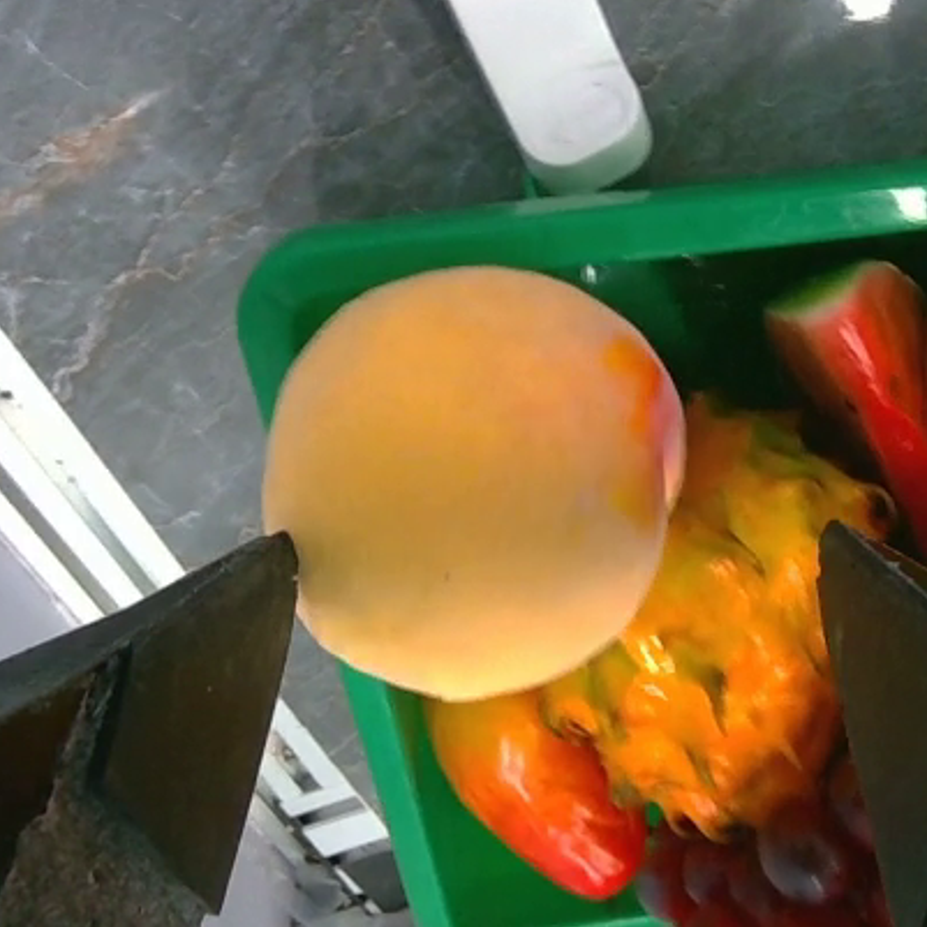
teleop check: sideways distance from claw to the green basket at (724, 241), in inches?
Centering the tool tip on the green basket at (724, 241) calls for a sideways translation of 1.3 inches to the right.
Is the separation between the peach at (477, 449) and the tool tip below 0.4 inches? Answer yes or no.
no
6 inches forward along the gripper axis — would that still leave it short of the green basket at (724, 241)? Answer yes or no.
no
